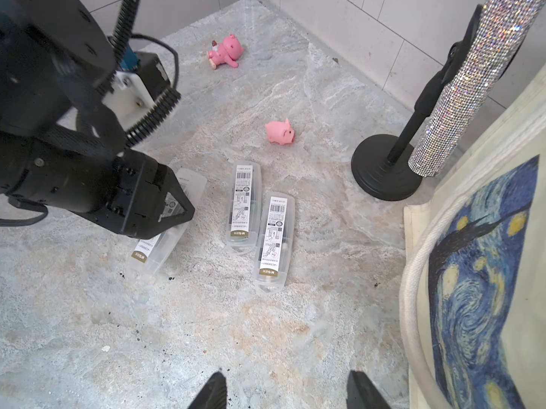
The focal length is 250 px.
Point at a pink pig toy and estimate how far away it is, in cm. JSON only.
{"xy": [229, 51], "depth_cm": 49.2}
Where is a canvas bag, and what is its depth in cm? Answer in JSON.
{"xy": [531, 296], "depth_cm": 14.0}
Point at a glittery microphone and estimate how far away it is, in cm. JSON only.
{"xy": [508, 14], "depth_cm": 19.0}
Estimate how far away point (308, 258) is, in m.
0.36
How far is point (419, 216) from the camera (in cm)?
37.9
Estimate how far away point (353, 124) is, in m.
0.46
